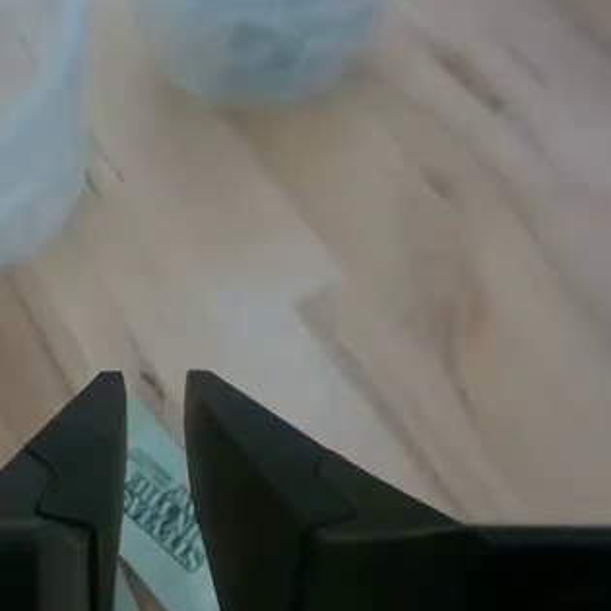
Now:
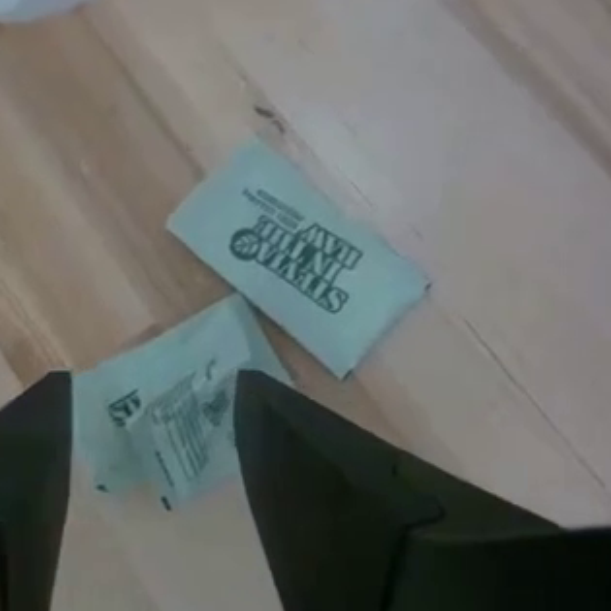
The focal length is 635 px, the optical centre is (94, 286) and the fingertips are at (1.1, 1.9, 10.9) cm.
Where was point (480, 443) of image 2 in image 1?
out of view
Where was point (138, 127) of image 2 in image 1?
[41, 376]
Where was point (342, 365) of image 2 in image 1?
out of view
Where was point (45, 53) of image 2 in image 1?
out of view
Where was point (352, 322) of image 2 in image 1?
[206, 584]
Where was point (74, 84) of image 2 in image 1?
out of view
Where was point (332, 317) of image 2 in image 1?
[189, 575]
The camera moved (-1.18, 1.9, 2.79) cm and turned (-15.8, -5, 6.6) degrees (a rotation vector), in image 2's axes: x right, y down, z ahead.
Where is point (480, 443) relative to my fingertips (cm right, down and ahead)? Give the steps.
Match in image 1: out of view, so can't triangulate
Depth by eye ≈ 15.6 cm
Right of the camera = (x − centre x) × depth / focal length = (480 − 94) × 15.6 / 635 = 9.5 cm
Down from the camera = (y − centre y) × depth / focal length = (443 − 286) × 15.6 / 635 = 3.9 cm
From the fingertips = (right, down, depth) − fingertips = (9.5, 3.9, 15.6) − (1.1, 1.9, 10.9) = (8.4, 2.0, 4.7) cm
Between the fingers? no
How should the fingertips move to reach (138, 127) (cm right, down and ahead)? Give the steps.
Match in image 1: (41, 376)
Lens distortion: small
Corrected for the turn = (41, 376) rotated by (15.8, 5, -6.6) degrees = (97, 202)
Parallax in y = 202 − 127 = 75 px
Pixels from centre = 202 − 286 = -84 px
Depth = (focal length × move down − pixels from centre × move ahead) / parallax = (635 × 1.9 − (-84) × 2.79) / 75 = (1206.5 − (-234.36)) / 75 = 1440.86 / 75 = 19.2 cm
Right of the camera = (x − centre x) × depth / focal length = (138 − 94) × 19.2 / 635 = 1.3 cm
Down from the camera = (y − centre y) × depth / focal length = (127 − 286) × 19.2 / 635 = -4.8 cm
From the fingertips = (right, down, depth) − fingertips = (1.3, -4.8, 19.2) − (1.1, 1.9, 10.9) = (0.2, -6.7, 8.3) cm
Between the fingers? no
